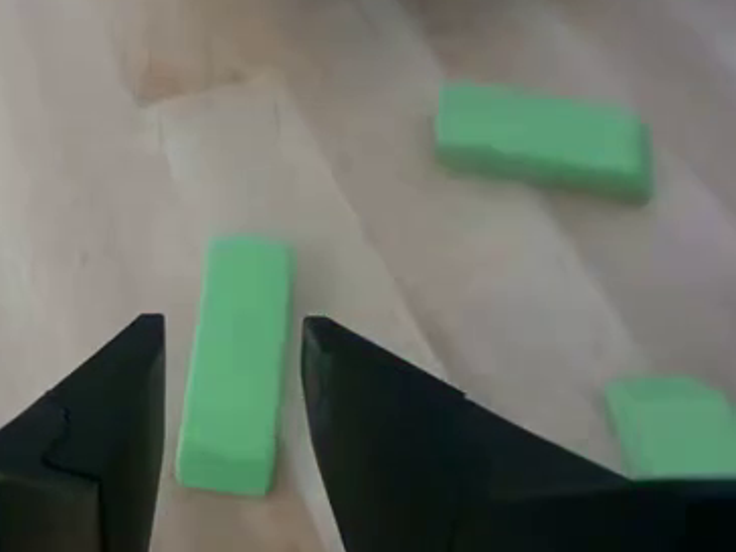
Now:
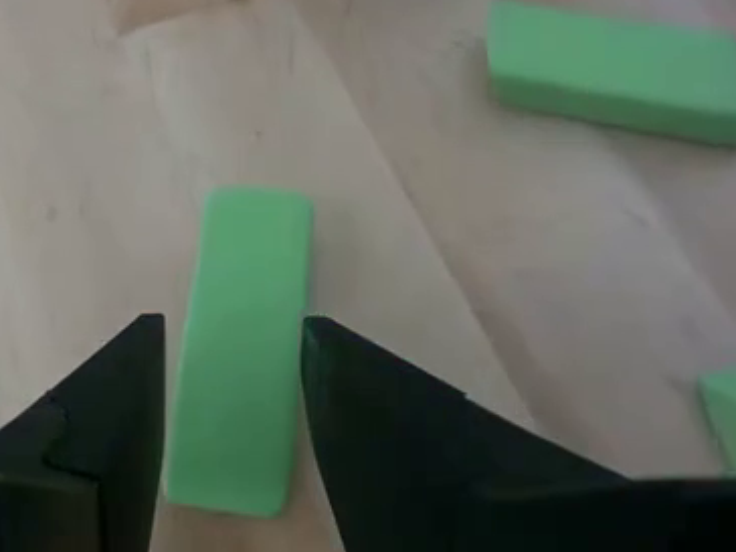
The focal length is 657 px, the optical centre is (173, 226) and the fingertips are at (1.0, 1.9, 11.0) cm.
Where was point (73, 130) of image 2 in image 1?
[100, 190]
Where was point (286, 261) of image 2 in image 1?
[272, 298]
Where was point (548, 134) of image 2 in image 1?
[488, 191]
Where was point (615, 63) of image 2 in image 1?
[538, 134]
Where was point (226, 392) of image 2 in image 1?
[225, 402]
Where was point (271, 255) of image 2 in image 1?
[261, 294]
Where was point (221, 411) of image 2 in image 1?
[220, 416]
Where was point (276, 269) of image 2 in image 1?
[264, 304]
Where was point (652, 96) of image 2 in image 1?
[567, 161]
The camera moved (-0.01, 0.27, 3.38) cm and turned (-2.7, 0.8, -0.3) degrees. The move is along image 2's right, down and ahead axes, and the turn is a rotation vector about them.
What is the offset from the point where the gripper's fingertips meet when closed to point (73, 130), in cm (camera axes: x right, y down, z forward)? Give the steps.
Same point in image 1: (100, 190)
Lens distortion: small
Without the rotation = (100, 190) rotated by (2.7, -0.8, 0.3) degrees = (91, 158)
Parallax in y = 158 - 130 = 28 px
Pixels from centre = 158 - 226 = -68 px
Depth = (focal length * move down - pixels from centre * move ahead) / parallax = (657 * 0.27 - (-68) * 3.38) / 28 = (177.39 - (-229.84)) / 28 = 407.23 / 28 = 14.5 cm
Right of the camera = (x - centre x) * depth / focal length = (73 - 173) * 14.5 / 657 = -2.2 cm
Down from the camera = (y - centre y) * depth / focal length = (130 - 226) * 14.5 / 657 = -2.1 cm
Offset = (right, down, depth) - fingertips = (-2.2, -2.1, 14.5) - (1.0, 1.9, 11.0) = (-3.2, -4.0, 3.5) cm
Would the fingertips close on that exact spot? no
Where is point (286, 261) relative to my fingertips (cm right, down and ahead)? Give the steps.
Same point in image 1: (272, 298)
Lens distortion: small
Without the rotation = (272, 298) rotated by (2.7, -0.8, 0.3) degrees = (262, 267)
Parallax in x = 262 - 286 = -24 px
Pixels from centre = 262 - 173 = 89 px
Depth = (focal length * move right - pixels from centre * move ahead) / parallax = (657 * (-0.01) - 89 * 3.38) / (-24) = (-6.57 - 300.82) / (-24) = -307.39 / (-24) = 12.8 cm
Right of the camera = (x - centre x) * depth / focal length = (286 - 173) * 12.8 / 657 = 2.2 cm
Down from the camera = (y - centre y) * depth / focal length = (261 - 226) * 12.8 / 657 = 0.7 cm
Offset = (right, down, depth) - fingertips = (2.2, 0.7, 12.8) - (1.0, 1.9, 11.0) = (1.2, -1.2, 1.8) cm
Would the fingertips close on that exact spot? no
